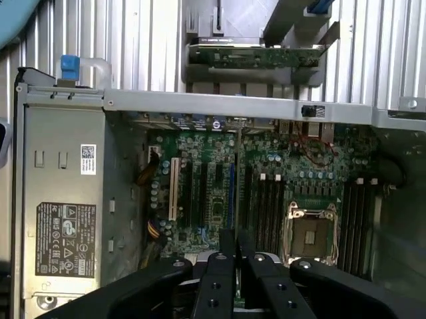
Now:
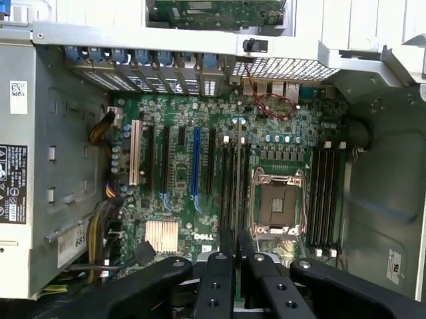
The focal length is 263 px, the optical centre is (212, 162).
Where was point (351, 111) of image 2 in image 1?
[382, 148]
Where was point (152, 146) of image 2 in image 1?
[190, 182]
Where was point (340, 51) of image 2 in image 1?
[389, 111]
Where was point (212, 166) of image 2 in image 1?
[248, 201]
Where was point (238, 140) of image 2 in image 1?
[274, 177]
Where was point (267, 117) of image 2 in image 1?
[301, 154]
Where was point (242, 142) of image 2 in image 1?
[277, 179]
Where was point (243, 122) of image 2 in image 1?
[278, 159]
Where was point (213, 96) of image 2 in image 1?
[250, 134]
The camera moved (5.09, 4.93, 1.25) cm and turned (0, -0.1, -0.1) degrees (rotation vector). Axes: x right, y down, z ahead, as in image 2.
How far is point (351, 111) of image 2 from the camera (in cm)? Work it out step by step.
Same point in image 1: (382, 148)
Lens distortion: small
Corrected for the turn = (382, 148) rotated by (0, 0.1, 0.1) degrees = (383, 148)
Disparity in y = 148 − 111 = 37 px
Pixels from centre = 148 − 162 = -14 px
Depth = (focal length × move down − pixels from centre × move ahead) / disparity = (263 × 4.93 − (-14) × 1.25) / 37 = (1296.59 − (-17.5)) / 37 = 1314.09 / 37 = 35.5 cm
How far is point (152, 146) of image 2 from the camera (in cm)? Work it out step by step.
Same point in image 1: (190, 182)
Lens distortion: small
Corrected for the turn = (190, 182) rotated by (0, 0.1, 0.1) degrees = (190, 182)
Disparity in x = 190 − 152 = 38 px
Pixels from centre = 190 − 212 = -22 px
Depth = (focal length × move right − pixels from centre × move ahead) / disparity = (263 × 5.09 − (-22) × 1.25) / 38 = (1338.67 − (-27.5)) / 38 = 1366.17 / 38 = 36.0 cm
